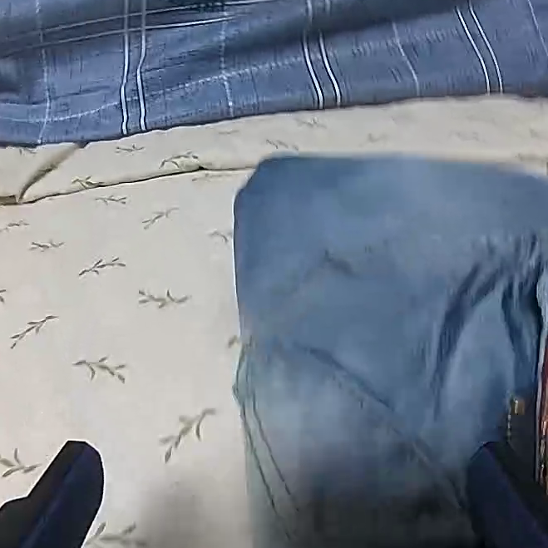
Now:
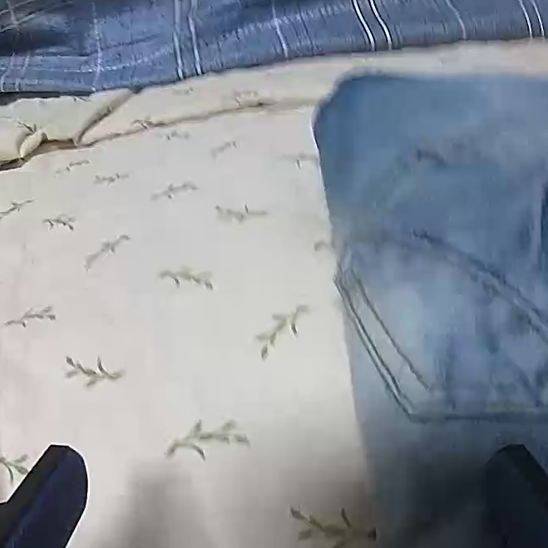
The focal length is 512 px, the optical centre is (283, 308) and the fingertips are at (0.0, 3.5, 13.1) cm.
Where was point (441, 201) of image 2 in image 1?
[339, 315]
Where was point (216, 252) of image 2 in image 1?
[134, 341]
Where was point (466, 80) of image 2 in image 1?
[389, 166]
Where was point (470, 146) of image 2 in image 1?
[380, 249]
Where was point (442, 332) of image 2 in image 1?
[321, 459]
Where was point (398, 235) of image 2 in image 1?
[290, 352]
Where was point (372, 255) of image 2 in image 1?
[264, 371]
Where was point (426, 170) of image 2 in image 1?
[329, 277]
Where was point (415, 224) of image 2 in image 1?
[308, 340]
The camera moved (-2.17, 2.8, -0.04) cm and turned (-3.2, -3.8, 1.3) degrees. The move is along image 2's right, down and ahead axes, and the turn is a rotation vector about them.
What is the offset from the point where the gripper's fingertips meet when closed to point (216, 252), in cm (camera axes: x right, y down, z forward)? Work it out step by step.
In image 1: (134, 341)
Lens distortion: small
Without the rotation = (134, 341) rotated by (3.2, 3.8, -1.3) degrees = (171, 315)
Disparity in y = 315 - 252 = 63 px
Pixels from centre = 315 - 308 = 7 px
Depth = (focal length · move down - pixels from centre · move ahead) / disparity = (512 · 2.8 - 7 · (-0.04)) / 63 = (1433.6 - (-0.28)) / 63 = 1433.88 / 63 = 22.8 cm
Right of the camera = (x - centre x) · depth / focal length = (216 - 283) · 22.8 / 512 = -3.0 cm
Down from the camera = (y - centre y) · depth / focal length = (252 - 308) · 22.8 / 512 = -2.5 cm
From the fingertips = (right, down, depth) - fingertips = (-3.0, -2.5, 22.8) - (0.0, 3.5, 13.1) = (-3.0, -6.0, 9.7) cm
Between the fingers? no
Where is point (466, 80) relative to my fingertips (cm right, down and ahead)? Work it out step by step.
In image 1: (389, 166)
Lens distortion: too large to triangulate
Depth ≈ 19.5 cm
Right of the camera ≈ 7.9 cm
Down from the camera ≈ -9.9 cm
From the fingertips = (right, down, depth) - fingertips = (7.9, -9.9, 19.5) - (0.0, 3.5, 13.1) = (7.9, -13.4, 6.4) cm
Between the fingers? no
